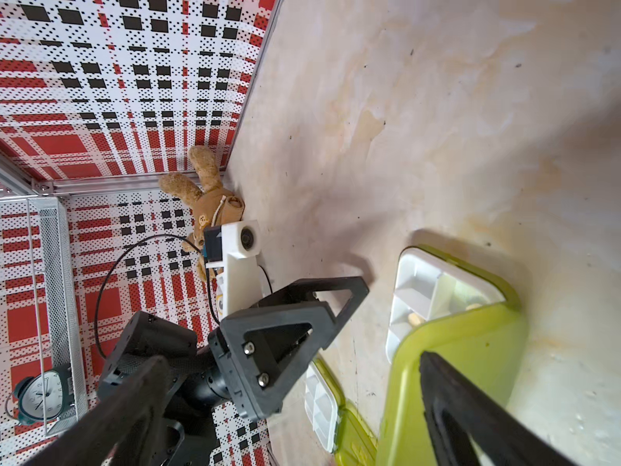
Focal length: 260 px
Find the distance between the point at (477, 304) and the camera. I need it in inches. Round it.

Roughly 6 in.

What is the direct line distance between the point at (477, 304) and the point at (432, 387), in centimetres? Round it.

Roughly 8 cm.

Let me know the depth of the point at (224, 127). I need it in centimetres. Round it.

Roughly 61 cm.

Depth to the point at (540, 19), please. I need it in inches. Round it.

Roughly 5 in.

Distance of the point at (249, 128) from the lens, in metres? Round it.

Roughly 0.48 m.

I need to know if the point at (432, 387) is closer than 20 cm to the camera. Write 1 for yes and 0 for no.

1

